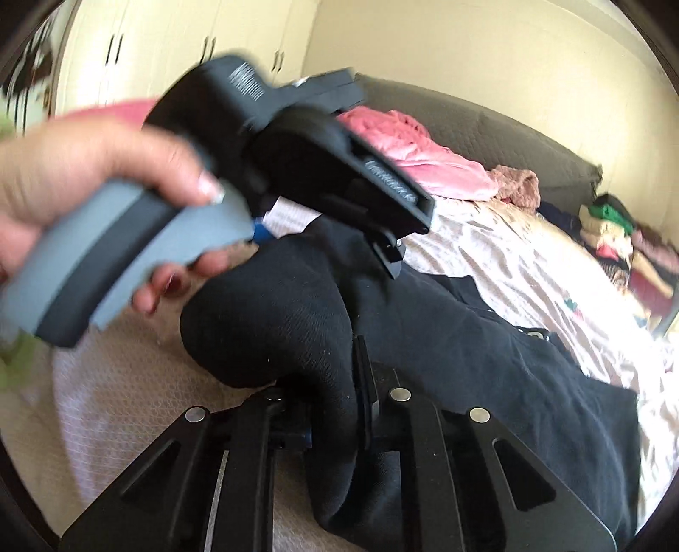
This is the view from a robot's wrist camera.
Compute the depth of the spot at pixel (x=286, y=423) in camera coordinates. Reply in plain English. The depth is 6.8 centimetres.
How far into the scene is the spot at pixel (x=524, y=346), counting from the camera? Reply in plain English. About 16.6 centimetres from the camera.
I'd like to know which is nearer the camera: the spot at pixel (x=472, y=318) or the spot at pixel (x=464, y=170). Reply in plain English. Closer: the spot at pixel (x=472, y=318)
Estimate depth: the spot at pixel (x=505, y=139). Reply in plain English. Looks like 138.9 centimetres.
